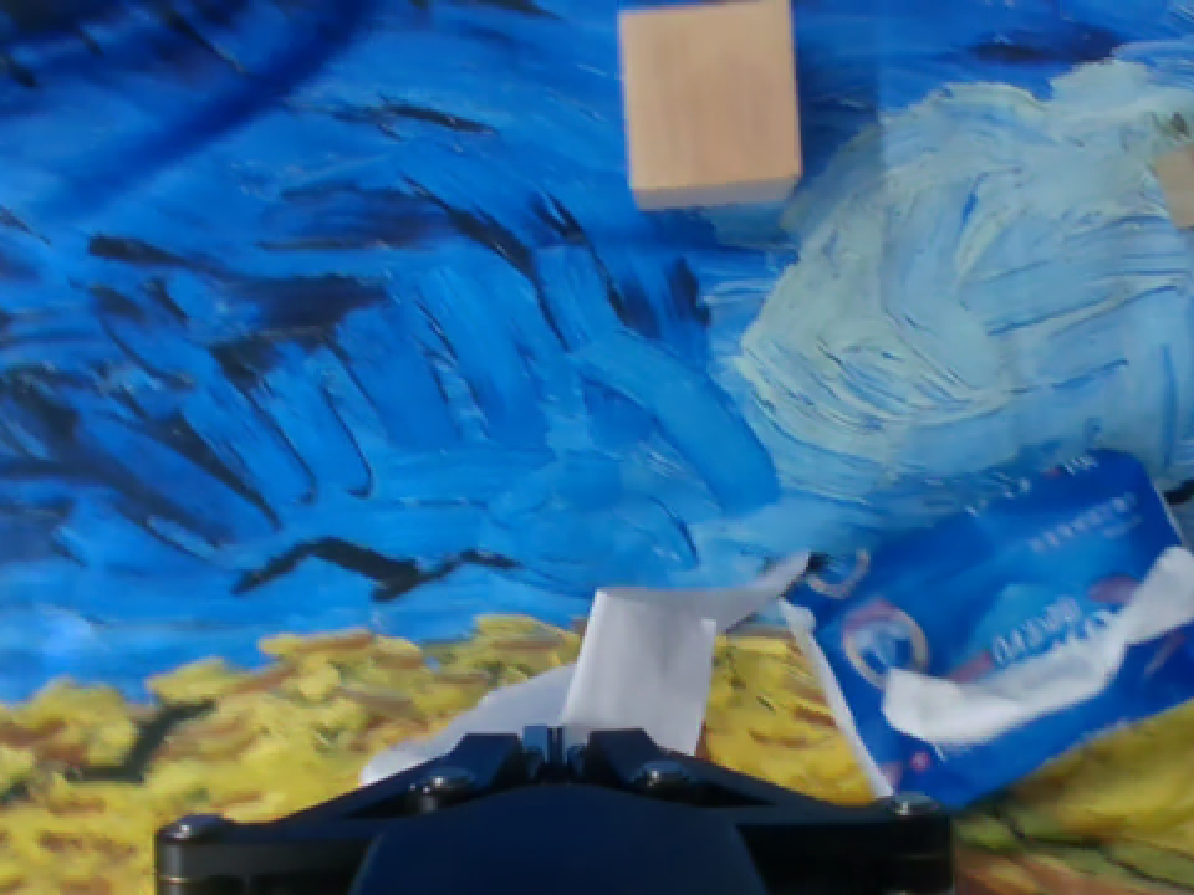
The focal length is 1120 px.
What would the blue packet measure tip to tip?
13.3 cm

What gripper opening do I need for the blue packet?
9.5 cm

